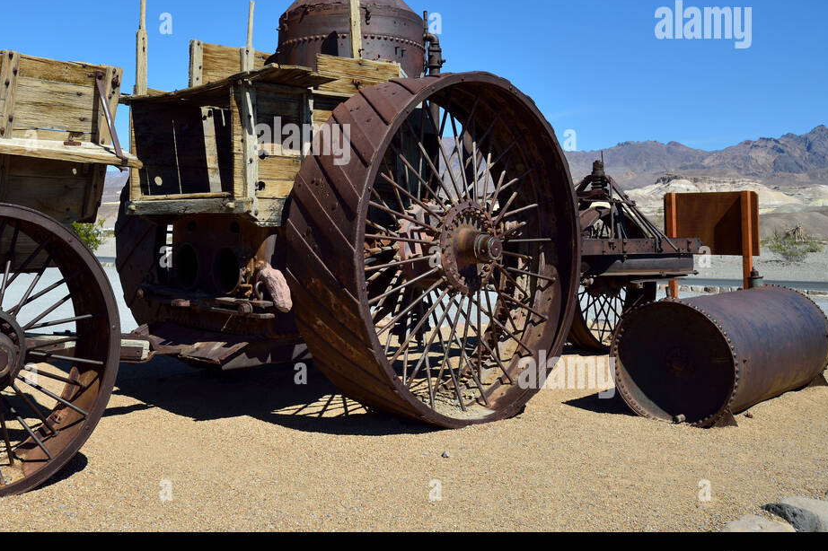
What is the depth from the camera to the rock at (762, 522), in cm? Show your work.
Edges: (721, 529), (795, 529)
True size parallel to the image plane ~ 37.5 cm
Size in the image = 795 - 721 = 74 px
Focal length ~ 820 px
Depth = focal length * true size / size in the image = 820 * 37.5 / 74 = 415.5 cm
